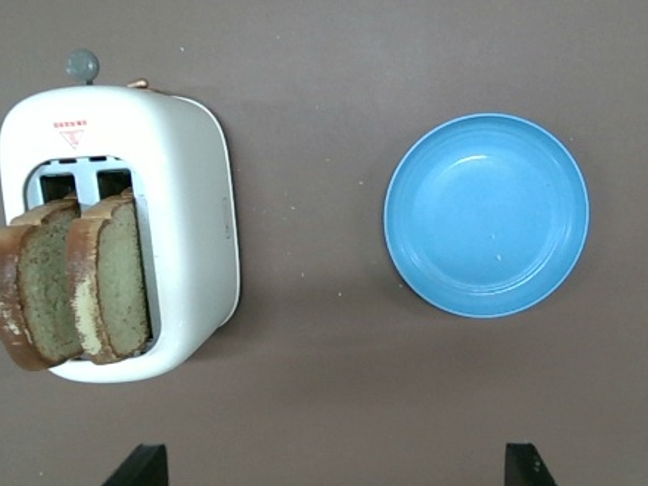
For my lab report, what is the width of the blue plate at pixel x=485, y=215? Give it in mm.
197
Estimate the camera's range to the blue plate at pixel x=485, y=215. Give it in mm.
564
